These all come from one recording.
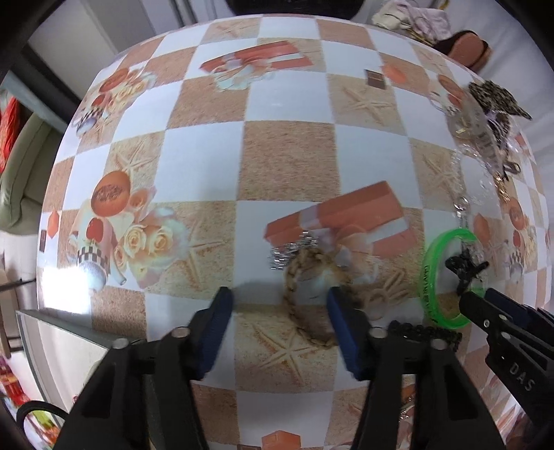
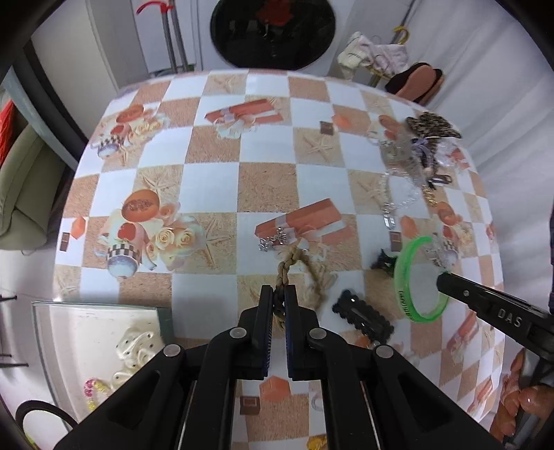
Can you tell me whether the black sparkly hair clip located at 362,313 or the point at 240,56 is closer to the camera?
Of the black sparkly hair clip located at 362,313 and the point at 240,56, the one in front from the camera's view is the black sparkly hair clip located at 362,313.
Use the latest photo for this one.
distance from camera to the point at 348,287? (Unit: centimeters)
The point at 348,287 has a depth from the camera of 21.2 centimeters.
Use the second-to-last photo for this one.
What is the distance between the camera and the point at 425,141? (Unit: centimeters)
From the lens, the point at 425,141 is about 14.1 centimeters away.
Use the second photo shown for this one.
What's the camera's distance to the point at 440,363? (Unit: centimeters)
Looking through the camera, the point at 440,363 is about 19.7 centimeters away.
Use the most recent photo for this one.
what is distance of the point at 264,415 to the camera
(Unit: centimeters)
The point at 264,415 is at a depth of 16.2 centimeters.
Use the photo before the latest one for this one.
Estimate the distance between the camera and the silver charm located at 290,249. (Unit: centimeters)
The z-distance from the camera to the silver charm located at 290,249 is 12.9 centimeters.
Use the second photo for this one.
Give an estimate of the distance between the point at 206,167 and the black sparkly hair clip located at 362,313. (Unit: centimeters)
The point at 206,167 and the black sparkly hair clip located at 362,313 sit about 23.5 centimeters from each other.
